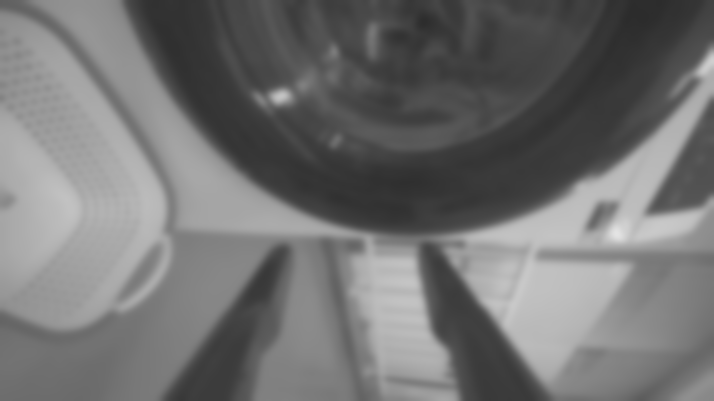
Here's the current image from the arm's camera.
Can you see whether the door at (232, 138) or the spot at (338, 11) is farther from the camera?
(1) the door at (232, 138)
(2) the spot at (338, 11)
2
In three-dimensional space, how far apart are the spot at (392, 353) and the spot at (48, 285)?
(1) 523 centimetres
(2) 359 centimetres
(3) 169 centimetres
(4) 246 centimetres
4
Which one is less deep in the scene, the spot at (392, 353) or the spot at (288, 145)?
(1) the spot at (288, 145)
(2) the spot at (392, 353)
1
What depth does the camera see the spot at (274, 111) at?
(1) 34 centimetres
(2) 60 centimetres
1
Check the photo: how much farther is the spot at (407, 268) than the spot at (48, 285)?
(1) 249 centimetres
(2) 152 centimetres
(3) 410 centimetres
2
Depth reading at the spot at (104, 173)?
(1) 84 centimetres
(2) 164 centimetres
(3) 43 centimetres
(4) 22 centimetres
3
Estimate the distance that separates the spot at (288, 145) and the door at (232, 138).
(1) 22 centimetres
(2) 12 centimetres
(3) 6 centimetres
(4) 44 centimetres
3
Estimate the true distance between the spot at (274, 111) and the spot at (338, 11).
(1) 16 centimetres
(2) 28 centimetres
1
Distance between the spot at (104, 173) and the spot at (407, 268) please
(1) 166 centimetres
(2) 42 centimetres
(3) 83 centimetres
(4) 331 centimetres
1
